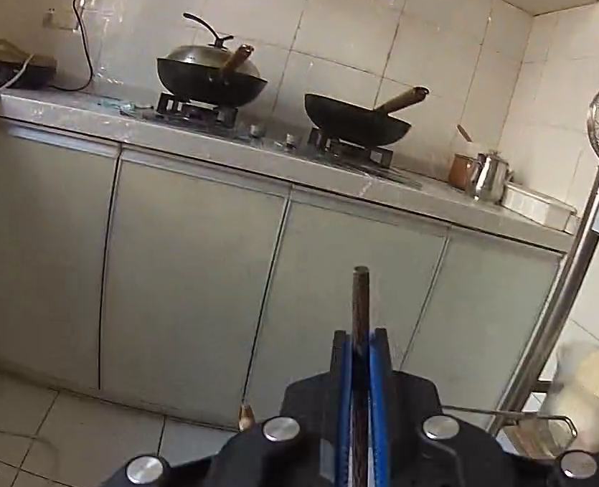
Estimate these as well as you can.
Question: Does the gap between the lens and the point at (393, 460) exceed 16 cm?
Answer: No

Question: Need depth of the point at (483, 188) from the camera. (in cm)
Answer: 124.2 cm

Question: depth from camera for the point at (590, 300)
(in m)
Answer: 0.936 m

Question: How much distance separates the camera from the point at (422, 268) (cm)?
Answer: 103.6 cm

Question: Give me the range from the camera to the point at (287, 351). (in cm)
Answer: 107.7 cm

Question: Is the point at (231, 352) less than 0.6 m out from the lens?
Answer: No

